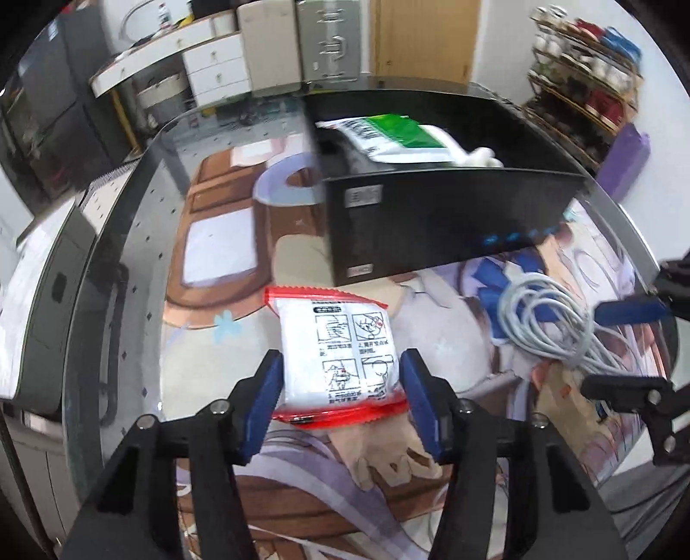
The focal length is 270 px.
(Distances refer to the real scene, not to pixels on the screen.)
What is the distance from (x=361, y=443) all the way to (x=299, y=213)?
154 millimetres

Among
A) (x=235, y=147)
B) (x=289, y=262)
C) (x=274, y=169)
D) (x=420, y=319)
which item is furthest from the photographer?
(x=235, y=147)

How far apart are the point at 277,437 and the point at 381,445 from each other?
5.0cm

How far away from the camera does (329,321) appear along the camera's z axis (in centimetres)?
11.5

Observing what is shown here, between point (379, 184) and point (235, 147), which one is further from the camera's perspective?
point (235, 147)

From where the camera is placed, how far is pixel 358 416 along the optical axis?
0.103 metres

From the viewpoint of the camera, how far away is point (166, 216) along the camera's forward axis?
0.754ft

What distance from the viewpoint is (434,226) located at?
0.410 ft

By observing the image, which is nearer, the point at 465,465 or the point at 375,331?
the point at 465,465

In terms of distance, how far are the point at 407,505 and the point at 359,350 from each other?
0.082m

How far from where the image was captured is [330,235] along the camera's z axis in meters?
0.116

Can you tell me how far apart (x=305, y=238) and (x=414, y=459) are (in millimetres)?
146

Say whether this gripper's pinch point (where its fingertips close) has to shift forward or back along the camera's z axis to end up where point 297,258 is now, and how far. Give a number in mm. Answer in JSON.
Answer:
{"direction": "forward", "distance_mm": 34}

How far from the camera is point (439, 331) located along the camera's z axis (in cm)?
13.7

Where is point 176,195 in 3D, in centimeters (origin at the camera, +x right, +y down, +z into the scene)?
(-19.6, -10.8, 25.4)

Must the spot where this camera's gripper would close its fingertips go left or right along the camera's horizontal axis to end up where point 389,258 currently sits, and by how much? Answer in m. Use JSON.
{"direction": "right", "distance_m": 0.025}

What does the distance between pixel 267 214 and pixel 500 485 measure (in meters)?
0.230

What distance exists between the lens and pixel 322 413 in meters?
0.100

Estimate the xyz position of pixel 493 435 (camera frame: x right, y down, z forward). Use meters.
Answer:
(0.043, 0.043, 0.059)

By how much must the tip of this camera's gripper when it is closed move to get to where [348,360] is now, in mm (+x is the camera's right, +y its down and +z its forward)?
(2, -4, -24)

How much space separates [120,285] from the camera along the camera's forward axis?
0.185 m

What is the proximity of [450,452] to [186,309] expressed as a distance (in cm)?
16.0

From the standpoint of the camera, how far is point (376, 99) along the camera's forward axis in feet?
0.527

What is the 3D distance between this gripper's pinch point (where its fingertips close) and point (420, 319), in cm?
4.7

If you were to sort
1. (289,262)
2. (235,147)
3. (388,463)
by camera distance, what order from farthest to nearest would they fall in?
(235,147) → (289,262) → (388,463)

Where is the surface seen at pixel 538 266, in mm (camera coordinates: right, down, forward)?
(146, -15, 159)
